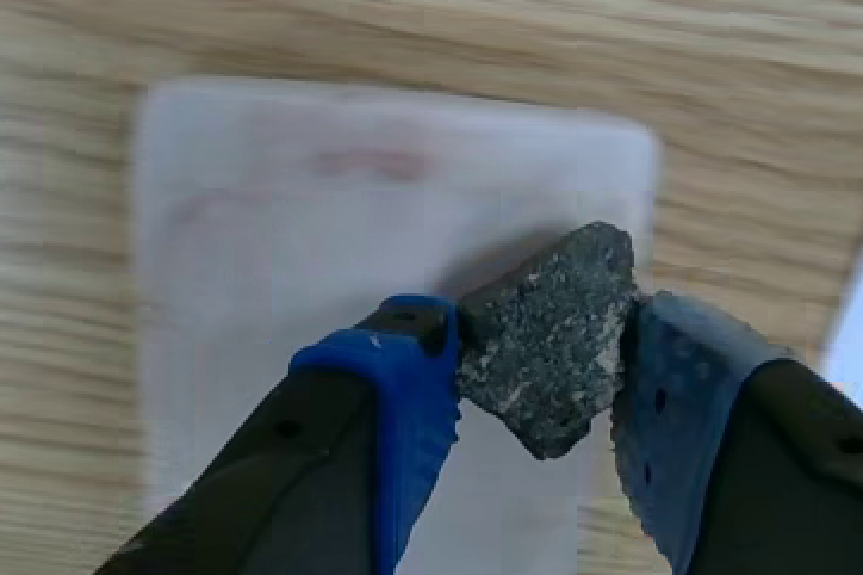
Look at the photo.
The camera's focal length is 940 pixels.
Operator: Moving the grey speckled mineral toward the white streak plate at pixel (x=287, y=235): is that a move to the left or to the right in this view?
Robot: left
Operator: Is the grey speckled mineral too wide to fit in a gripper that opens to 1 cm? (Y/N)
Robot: Y
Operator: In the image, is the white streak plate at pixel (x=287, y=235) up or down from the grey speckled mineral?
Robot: up
